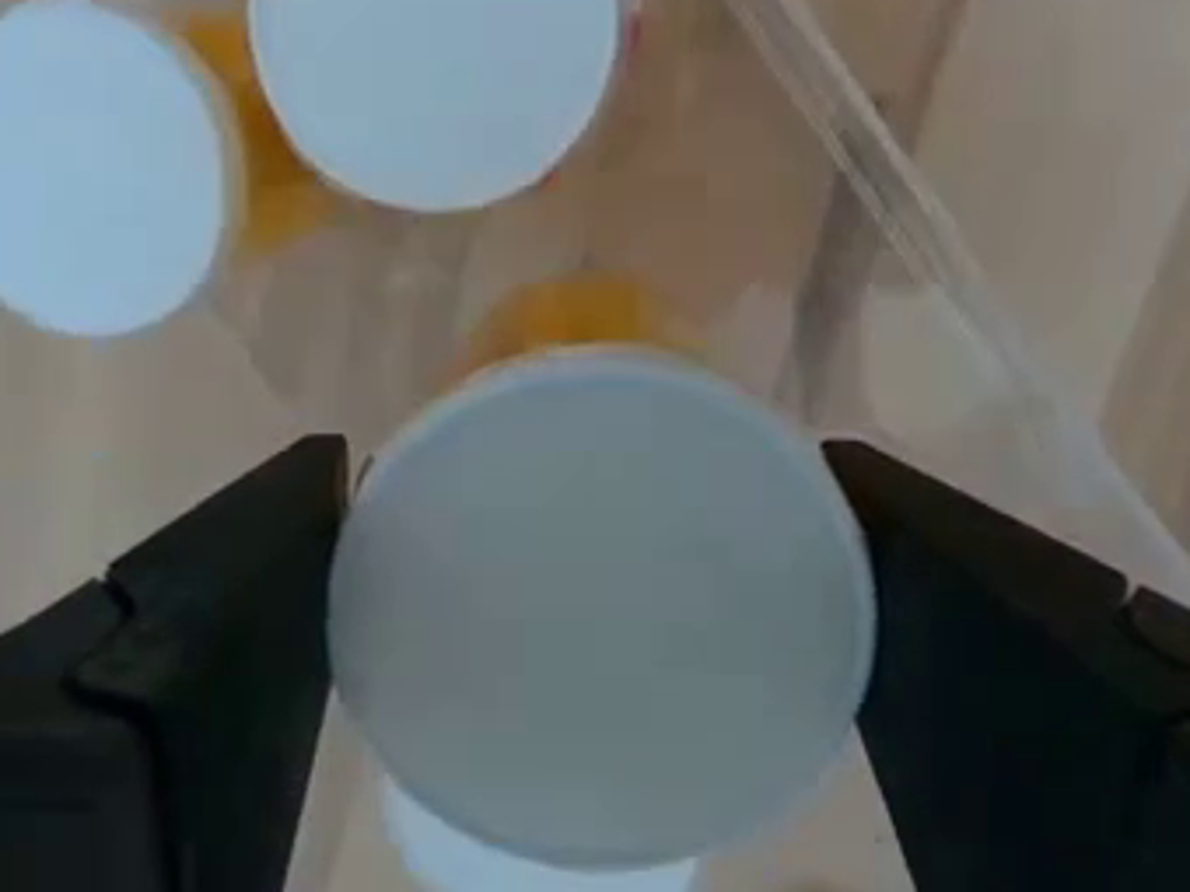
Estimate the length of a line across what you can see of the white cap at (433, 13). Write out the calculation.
Real size: about 4.2 cm
Opposite edges: (250, 13), (617, 13)
Apparent size = 617 - 250 = 367 px
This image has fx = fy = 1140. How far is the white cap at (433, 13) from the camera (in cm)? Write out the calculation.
Distance = focal length * real size / apparent size = 1140 * 4.2 / 367 = 13.0 cm
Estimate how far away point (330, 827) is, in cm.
25.2
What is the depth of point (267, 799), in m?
0.082
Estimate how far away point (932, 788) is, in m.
0.082
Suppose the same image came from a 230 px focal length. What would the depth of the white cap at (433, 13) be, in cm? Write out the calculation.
Distance = focal length * real size / apparent size = 230 * 4.2 / 367 = 2.6 cm
